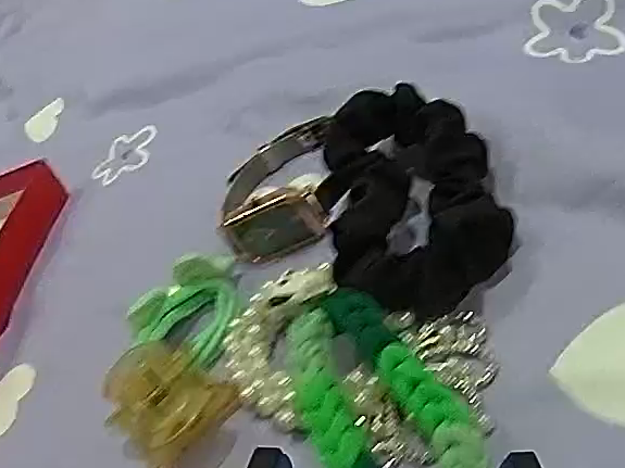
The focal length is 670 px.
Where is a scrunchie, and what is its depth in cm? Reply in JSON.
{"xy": [472, 234], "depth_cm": 19.2}
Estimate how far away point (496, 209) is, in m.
0.195
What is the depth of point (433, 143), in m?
0.216
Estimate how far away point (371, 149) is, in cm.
22.7
